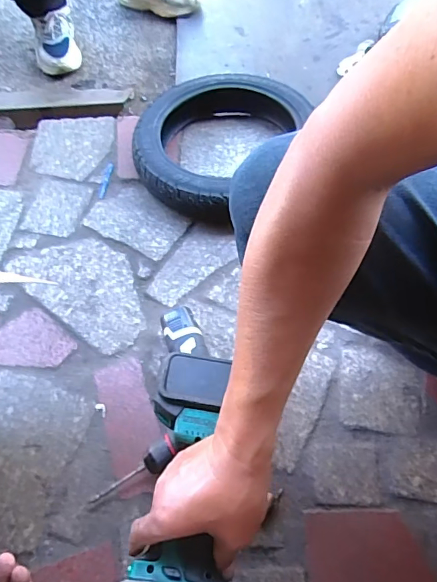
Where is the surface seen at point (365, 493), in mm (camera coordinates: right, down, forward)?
(182, 251, 549)

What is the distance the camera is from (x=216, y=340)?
0.668 m

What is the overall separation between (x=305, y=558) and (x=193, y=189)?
0.549 metres

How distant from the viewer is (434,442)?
1.885 ft

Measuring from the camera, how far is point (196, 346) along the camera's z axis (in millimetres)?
614

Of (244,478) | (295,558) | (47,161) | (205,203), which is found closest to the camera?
(244,478)

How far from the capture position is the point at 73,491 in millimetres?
570

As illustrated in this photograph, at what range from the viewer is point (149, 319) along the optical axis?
0.696m

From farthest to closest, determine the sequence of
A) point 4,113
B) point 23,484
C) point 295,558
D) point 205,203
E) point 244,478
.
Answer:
point 4,113 → point 205,203 → point 23,484 → point 295,558 → point 244,478

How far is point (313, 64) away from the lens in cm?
111.9

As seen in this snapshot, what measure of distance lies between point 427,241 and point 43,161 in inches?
31.08

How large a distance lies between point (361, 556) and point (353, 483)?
0.082 m

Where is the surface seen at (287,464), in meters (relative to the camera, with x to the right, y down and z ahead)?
(0.089, 0.223, 0.571)

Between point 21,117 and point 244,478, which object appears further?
point 21,117

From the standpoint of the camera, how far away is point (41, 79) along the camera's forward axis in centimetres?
115.5

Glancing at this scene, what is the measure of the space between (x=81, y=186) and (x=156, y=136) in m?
0.174

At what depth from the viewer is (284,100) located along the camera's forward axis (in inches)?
34.67

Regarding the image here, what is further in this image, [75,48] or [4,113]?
[75,48]

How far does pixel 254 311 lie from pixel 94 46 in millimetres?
1225

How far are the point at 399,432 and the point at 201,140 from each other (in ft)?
2.133

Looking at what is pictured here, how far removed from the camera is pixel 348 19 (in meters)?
1.213

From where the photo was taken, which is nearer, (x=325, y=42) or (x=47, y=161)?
(x=47, y=161)

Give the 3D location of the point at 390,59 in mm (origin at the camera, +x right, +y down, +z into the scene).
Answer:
(87, -118, 225)
